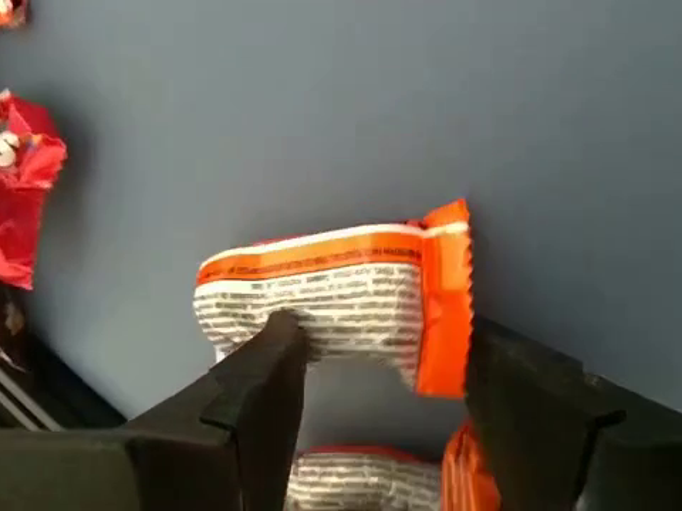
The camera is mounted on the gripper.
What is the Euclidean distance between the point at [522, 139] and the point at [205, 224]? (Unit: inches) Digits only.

3.4

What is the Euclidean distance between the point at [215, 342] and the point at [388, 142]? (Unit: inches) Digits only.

2.5

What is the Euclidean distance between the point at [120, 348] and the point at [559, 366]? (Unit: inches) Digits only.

5.9

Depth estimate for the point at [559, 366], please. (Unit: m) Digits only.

0.075

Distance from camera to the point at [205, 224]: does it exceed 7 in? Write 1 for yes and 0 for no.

0

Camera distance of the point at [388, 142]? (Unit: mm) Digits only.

102

